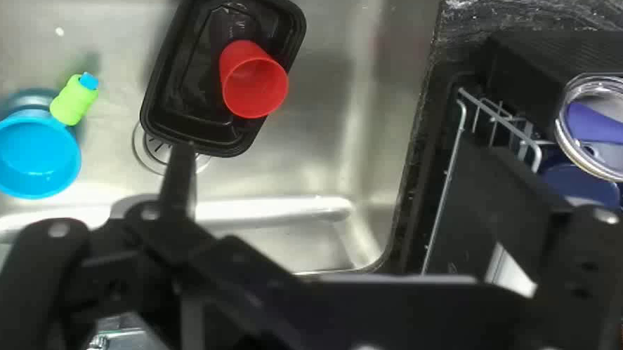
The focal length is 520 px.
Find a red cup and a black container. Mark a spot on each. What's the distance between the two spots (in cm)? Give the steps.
Red cup: pixel (252, 73), depth ≈ 63.1 cm
Black container: pixel (230, 12), depth ≈ 63.0 cm
Offset across the image ≈ 7.9 cm
Depth offset = 63.1 - 63.0 = 0.1 cm
Distance = √(offset across the image² + depth offset²) = √(7.9² + 0.1²) = 7.9 cm
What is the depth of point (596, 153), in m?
0.404
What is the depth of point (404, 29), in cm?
61.1
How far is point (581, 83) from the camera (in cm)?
41.4
